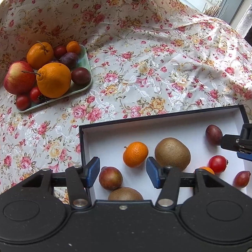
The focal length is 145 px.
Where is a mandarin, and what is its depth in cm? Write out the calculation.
Location: (135, 154)
Endpoints: (128, 166), (141, 142)
Span in pixels = √((141 - 128)² + (166 - 142)²) = 27 px
Actual span ≈ 3.9 cm
Distance from the camera = focal length · actual span / span in pixels = 145 · 3.9 / 27 = 20.9 cm
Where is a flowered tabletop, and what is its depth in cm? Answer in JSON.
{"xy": [141, 63], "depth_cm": 28.9}
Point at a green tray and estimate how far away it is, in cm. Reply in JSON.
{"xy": [87, 63], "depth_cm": 28.3}
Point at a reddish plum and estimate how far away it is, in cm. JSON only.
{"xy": [110, 178], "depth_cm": 19.4}
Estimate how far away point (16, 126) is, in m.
0.247
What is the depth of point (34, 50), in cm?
23.2
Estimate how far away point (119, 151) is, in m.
0.234
